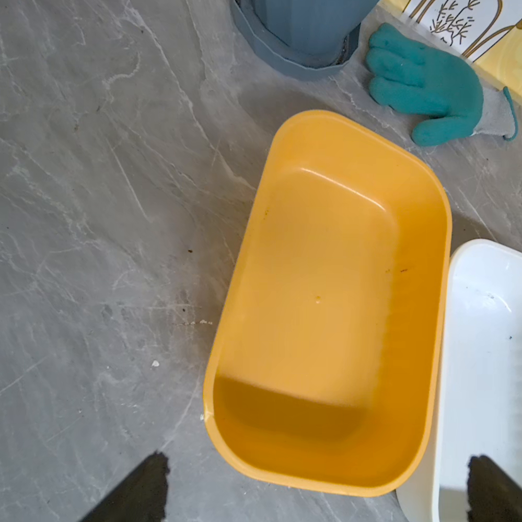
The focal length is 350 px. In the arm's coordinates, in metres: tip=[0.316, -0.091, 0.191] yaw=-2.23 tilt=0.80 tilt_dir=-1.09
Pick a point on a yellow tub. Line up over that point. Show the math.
Yellow tub: at (321, 374)
Spot straight below the gripper: (213, 409)
Gap right in the image ~ 0.086 m
Gap up in the image ~ 0.023 m
Image right, in the arm's axes = (cos(yaw), sin(yaw)) = (cos(-2.23), sin(-2.23)) = (-0.612, -0.790)
Image up, in the arm's axes = (-sin(yaw), cos(yaw)) = (0.790, -0.612)
Move = gap right * image right + gap up * image up = 0.086 * (-0.612, -0.790) + 0.023 * (0.790, -0.612) = (-0.034, -0.082) m
Goal = tip + move = (0.316, -0.091) + (-0.034, -0.082) = (0.282, -0.173) m
Length of the move = sqrt((-0.034)**2 + (-0.082)**2) = 0.089 m
Lined up already (within 0.02 m)? 0.089 >= 0.02, so no
